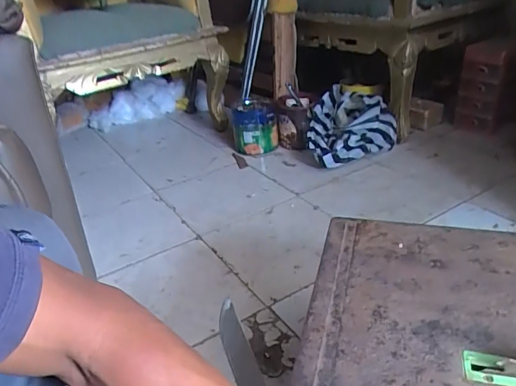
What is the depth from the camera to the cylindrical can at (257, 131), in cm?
144.6
